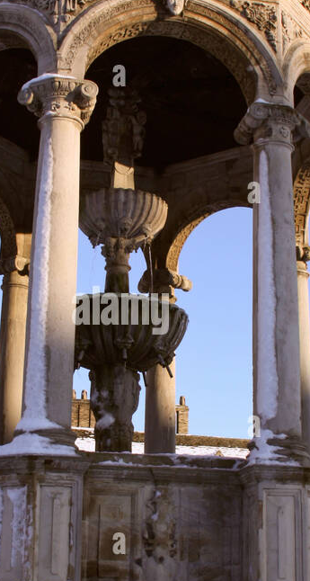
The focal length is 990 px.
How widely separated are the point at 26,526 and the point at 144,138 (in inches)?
287

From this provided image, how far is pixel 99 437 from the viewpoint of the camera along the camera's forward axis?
1192 centimetres

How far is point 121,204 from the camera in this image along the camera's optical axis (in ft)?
41.4

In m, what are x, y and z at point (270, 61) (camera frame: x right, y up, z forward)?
(1.21, 2.39, 10.63)

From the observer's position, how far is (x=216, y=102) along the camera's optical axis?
13842 mm

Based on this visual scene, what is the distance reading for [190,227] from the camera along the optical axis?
50.3ft

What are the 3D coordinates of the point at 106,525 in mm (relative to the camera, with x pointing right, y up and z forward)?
(-459, -2228, 9290)

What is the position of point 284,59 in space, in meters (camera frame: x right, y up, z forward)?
(1.37, 2.44, 10.78)

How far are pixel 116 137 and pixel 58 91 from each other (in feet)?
10.2

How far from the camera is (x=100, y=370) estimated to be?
12.1 metres

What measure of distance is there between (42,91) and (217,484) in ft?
14.0

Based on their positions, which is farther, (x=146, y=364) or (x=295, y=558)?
(x=146, y=364)

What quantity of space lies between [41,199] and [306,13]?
4.14m

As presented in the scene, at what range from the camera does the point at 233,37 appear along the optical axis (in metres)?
10.7

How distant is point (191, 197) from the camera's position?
1533 centimetres

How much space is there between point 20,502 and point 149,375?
630 cm

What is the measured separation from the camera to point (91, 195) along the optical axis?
41.8ft

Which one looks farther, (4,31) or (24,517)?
(4,31)

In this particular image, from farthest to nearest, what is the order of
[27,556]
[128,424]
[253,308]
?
[128,424], [253,308], [27,556]

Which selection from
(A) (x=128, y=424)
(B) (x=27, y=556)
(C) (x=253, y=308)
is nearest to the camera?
(B) (x=27, y=556)

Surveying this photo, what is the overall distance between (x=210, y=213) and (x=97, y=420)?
462 centimetres

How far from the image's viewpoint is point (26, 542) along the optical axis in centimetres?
846

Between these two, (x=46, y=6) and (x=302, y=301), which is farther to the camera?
(x=302, y=301)
